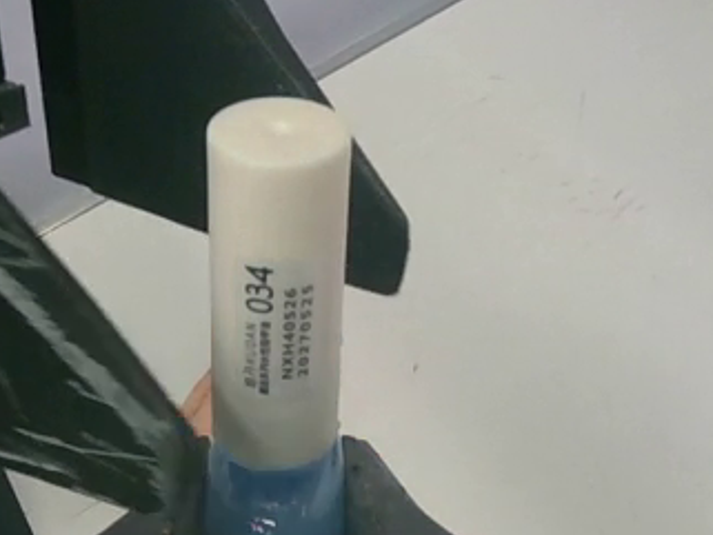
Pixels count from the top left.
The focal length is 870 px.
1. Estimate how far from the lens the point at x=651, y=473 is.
51.5 centimeters
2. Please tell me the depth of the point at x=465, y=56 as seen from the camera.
77.4 centimeters
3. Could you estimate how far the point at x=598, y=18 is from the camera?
78.0 centimeters
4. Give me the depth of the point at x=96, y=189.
17.1 centimeters
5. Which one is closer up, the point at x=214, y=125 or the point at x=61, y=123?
the point at x=214, y=125
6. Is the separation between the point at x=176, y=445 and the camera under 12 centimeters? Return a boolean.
true
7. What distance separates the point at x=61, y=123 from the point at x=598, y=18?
69.2 centimeters
